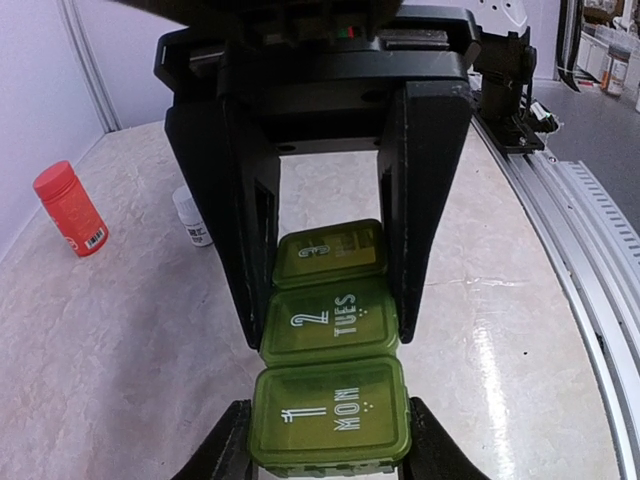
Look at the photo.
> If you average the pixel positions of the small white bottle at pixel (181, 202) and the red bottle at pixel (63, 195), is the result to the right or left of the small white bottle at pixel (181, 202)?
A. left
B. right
A. left
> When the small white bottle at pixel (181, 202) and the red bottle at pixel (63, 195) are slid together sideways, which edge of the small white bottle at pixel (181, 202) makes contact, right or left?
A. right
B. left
B. left
